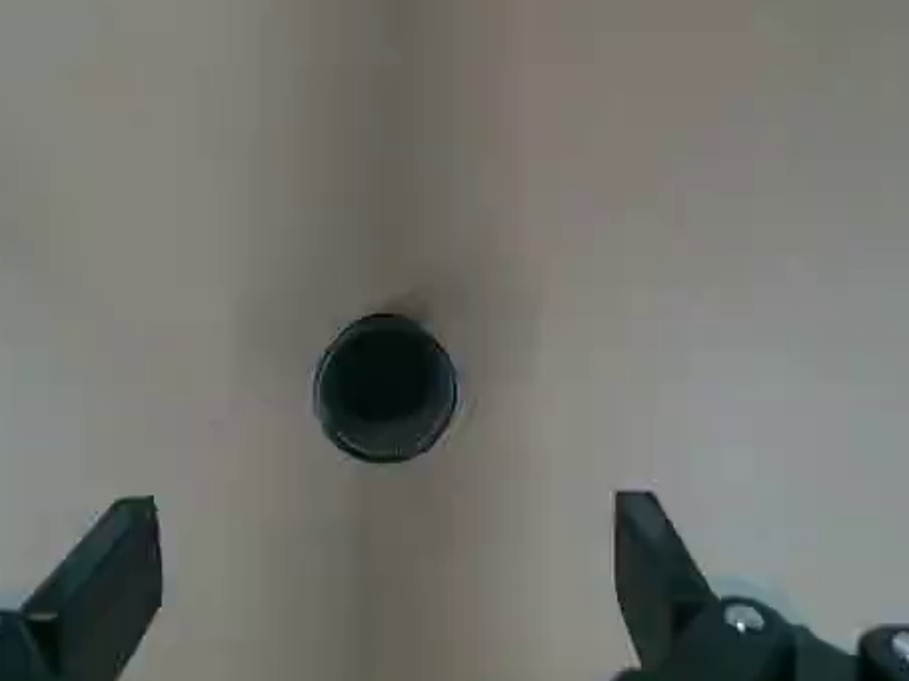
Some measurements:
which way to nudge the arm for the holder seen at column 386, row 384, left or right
left
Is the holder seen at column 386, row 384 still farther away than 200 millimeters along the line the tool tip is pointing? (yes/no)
yes
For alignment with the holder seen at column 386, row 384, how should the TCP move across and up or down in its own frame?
left by 28 millimeters / down by 104 millimeters
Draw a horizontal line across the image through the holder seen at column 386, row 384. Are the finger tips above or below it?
below
